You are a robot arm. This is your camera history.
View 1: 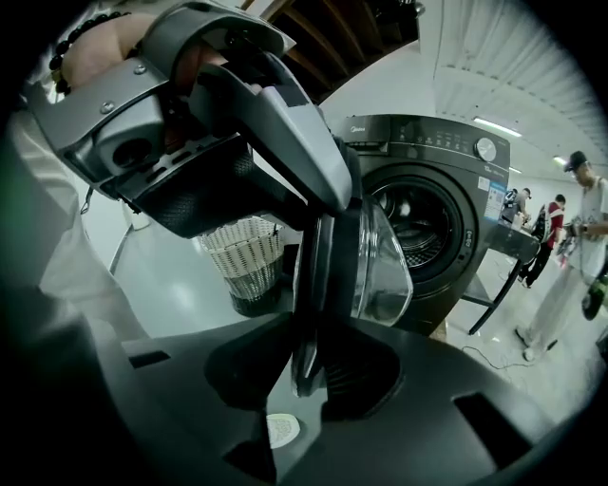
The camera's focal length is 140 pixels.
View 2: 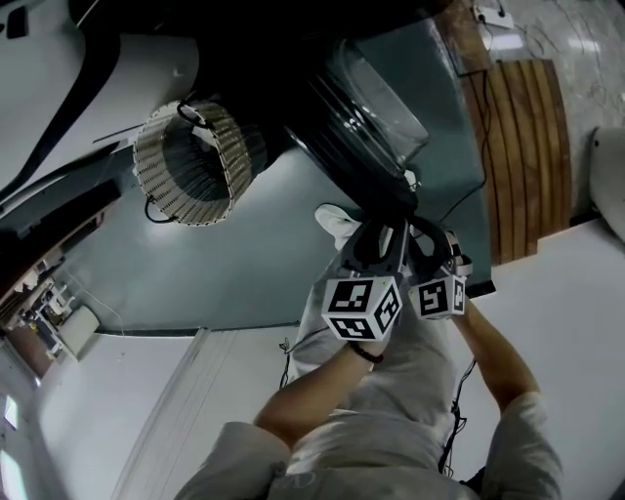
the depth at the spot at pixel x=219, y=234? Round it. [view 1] approx. 75 cm
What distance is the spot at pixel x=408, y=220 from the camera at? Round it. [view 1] approx. 77 cm
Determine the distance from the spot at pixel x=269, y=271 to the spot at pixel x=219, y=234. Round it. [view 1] approx. 38 cm
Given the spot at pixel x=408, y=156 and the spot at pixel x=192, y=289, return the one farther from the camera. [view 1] the spot at pixel x=192, y=289
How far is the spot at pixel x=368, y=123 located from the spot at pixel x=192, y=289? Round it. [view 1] approx. 129 cm
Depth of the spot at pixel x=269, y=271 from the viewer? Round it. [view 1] approx. 65 cm
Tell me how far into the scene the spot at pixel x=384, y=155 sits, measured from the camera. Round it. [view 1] approx. 37 cm
